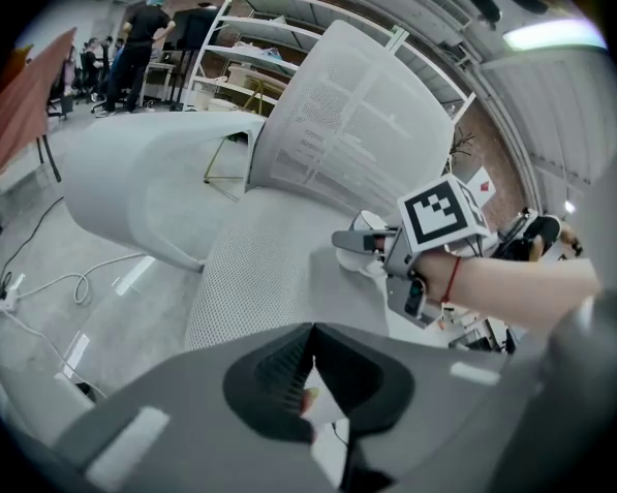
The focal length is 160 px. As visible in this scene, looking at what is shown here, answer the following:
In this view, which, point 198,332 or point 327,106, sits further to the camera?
point 327,106

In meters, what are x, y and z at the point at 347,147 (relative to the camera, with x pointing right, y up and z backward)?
(0.086, 0.220, -0.304)

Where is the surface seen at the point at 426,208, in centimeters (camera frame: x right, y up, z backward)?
(11.3, 3.7, -12.6)

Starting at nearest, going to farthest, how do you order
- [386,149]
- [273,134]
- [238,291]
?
[238,291], [273,134], [386,149]

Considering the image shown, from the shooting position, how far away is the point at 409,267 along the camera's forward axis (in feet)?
0.455

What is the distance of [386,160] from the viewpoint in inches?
13.00

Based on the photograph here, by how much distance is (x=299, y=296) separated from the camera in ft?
0.643

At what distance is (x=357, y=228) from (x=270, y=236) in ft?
0.443

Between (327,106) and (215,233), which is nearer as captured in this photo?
(327,106)

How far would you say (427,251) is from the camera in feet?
0.476

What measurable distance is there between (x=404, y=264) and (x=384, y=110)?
0.352 meters

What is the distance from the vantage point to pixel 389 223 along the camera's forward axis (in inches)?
17.68

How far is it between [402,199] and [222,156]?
1524mm

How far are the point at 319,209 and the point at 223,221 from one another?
578 mm

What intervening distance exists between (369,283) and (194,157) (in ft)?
4.707

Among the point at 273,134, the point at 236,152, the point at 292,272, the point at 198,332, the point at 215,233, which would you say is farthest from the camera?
the point at 236,152

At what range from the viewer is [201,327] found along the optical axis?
124 millimetres

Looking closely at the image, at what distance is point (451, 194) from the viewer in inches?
4.20

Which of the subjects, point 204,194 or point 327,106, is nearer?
point 327,106

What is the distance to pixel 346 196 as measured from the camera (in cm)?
40.5

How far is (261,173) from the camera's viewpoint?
0.327 m

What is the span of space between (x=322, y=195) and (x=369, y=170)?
136 mm

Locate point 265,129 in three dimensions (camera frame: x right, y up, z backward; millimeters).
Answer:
(-78, 207, -233)
